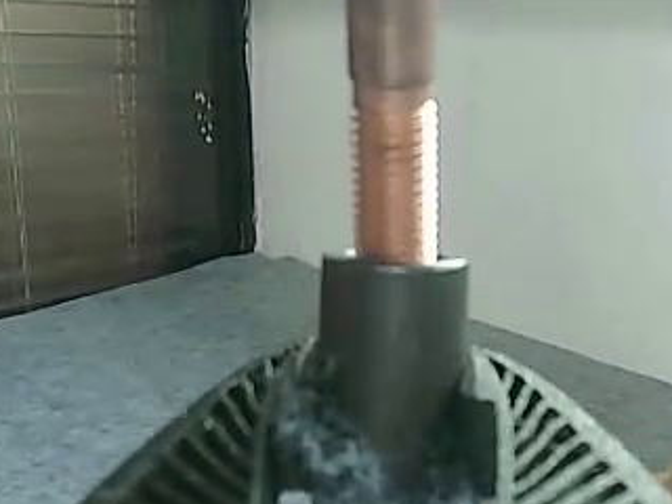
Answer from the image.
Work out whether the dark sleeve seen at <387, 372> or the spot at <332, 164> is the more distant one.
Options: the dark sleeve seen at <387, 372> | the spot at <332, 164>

the spot at <332, 164>

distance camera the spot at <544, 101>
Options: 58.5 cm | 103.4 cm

58.5 cm

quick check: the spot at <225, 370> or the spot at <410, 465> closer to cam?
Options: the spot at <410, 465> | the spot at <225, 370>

the spot at <410, 465>

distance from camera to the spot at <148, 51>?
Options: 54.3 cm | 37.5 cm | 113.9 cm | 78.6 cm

78.6 cm

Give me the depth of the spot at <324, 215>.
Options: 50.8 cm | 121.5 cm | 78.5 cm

78.5 cm

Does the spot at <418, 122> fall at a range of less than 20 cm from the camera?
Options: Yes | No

Yes

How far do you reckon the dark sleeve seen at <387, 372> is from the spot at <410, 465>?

1.1 cm

